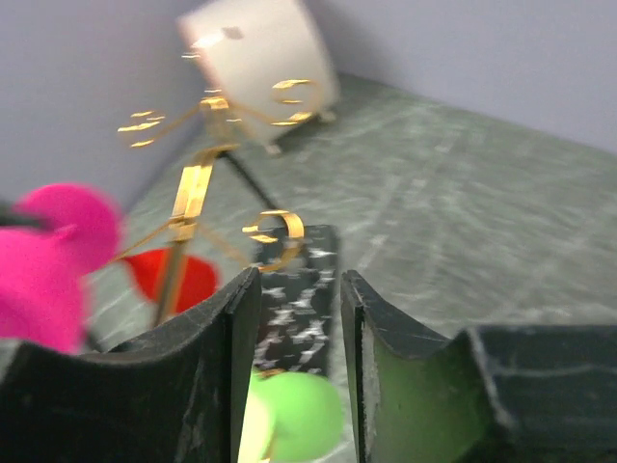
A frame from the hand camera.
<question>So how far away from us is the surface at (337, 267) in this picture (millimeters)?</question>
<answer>It's roughly 596 mm from the lens.</answer>
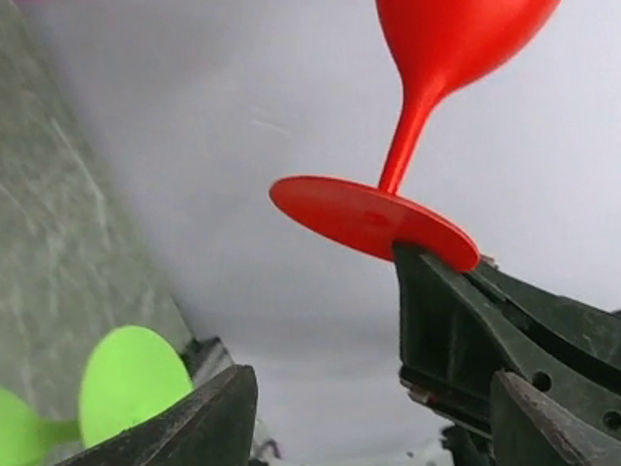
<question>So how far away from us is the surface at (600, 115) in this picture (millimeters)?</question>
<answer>It's roughly 706 mm from the lens.</answer>
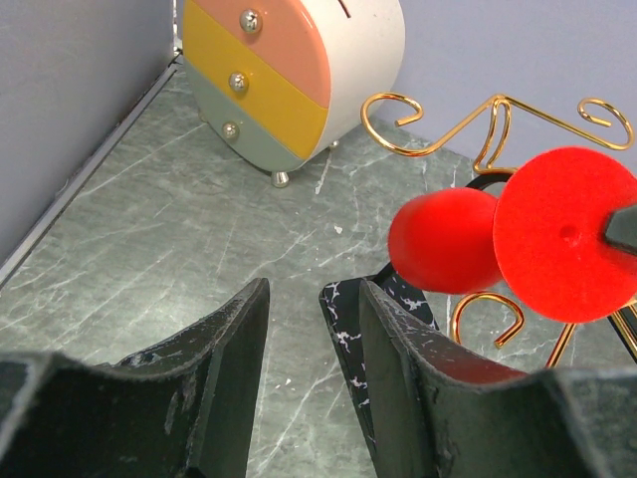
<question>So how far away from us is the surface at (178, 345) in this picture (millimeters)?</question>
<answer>It's roughly 83 mm from the lens.</answer>
